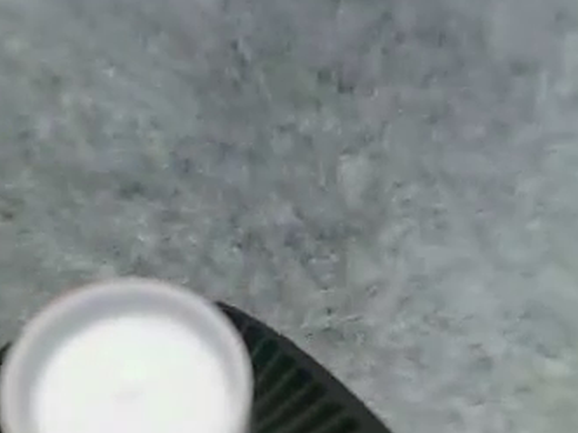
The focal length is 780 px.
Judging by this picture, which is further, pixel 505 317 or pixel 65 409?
pixel 505 317

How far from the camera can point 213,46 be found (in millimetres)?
181

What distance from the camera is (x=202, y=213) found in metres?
0.187

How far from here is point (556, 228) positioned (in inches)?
8.33

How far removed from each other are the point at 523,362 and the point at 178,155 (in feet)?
0.352

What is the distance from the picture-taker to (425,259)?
204mm

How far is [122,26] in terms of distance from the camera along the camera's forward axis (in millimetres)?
175

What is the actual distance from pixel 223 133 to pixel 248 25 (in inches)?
1.01

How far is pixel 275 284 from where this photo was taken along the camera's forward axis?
19.5 centimetres

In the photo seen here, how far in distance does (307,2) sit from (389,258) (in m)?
0.066

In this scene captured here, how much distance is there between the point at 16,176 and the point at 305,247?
71 millimetres

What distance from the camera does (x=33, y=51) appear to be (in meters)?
0.171

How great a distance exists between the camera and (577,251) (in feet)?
0.703

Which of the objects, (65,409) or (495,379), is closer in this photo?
(65,409)

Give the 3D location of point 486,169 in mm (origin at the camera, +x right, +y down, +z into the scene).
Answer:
(49, -12, 204)

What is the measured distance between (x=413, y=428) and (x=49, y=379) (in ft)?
0.501

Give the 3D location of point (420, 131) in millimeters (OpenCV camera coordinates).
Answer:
(32, -21, 197)

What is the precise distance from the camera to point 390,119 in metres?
0.195

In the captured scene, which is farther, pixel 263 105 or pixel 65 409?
pixel 263 105

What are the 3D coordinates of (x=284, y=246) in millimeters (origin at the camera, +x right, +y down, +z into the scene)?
(-1, 7, 194)
